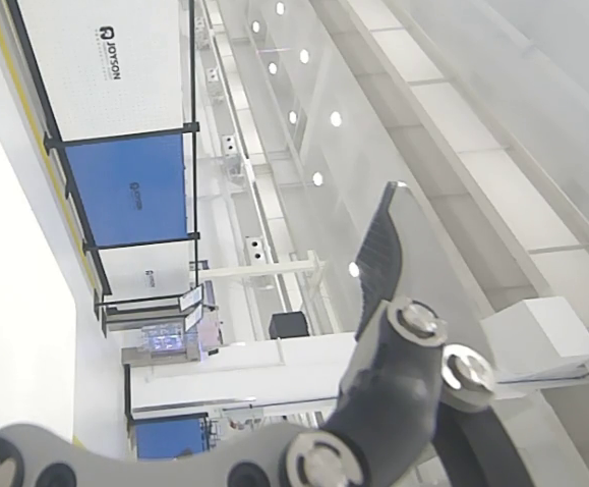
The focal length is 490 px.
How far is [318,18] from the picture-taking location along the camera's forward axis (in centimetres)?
720.1

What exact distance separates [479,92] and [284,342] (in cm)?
362.7

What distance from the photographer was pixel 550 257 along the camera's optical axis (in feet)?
16.73

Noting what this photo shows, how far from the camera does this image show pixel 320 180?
7612 mm

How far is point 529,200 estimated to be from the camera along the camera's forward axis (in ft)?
17.57

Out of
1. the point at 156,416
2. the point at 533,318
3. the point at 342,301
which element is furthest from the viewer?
the point at 342,301

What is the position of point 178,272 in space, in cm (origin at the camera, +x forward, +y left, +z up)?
(441.6, 111.8, -29.7)

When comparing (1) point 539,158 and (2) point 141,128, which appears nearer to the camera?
(2) point 141,128

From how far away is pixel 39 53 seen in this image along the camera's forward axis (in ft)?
7.50

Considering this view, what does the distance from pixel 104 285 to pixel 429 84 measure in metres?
4.46

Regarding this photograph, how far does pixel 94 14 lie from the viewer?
7.220 feet

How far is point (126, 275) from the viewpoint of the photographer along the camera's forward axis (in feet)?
14.11

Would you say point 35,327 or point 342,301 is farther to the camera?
point 342,301

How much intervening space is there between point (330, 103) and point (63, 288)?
274.52 inches

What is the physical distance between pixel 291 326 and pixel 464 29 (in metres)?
4.13

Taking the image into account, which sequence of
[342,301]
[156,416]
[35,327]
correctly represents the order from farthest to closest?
1. [342,301]
2. [156,416]
3. [35,327]

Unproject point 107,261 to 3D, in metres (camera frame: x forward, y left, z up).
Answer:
(4.040, 1.716, -0.201)

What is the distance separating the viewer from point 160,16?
7.639 feet

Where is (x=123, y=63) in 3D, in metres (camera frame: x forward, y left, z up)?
(2.506, 1.011, 1.088)

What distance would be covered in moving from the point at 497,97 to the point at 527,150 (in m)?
0.64

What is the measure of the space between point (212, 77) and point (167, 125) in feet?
16.60

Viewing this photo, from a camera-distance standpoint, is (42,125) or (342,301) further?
(342,301)

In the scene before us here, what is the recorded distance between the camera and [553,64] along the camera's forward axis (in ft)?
16.28
